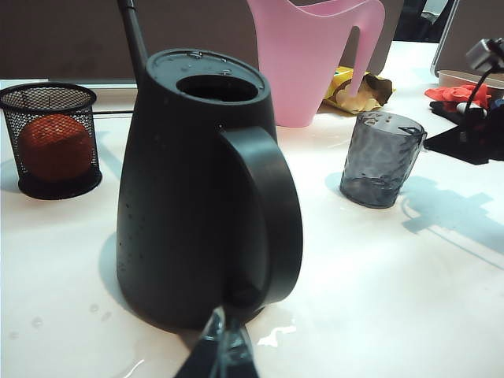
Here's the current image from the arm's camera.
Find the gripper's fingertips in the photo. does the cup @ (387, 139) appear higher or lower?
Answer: higher
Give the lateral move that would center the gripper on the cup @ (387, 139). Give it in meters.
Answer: right: 0.149
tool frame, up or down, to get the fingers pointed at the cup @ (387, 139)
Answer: down
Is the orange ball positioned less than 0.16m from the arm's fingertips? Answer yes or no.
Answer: no
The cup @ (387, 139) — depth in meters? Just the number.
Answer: 0.397
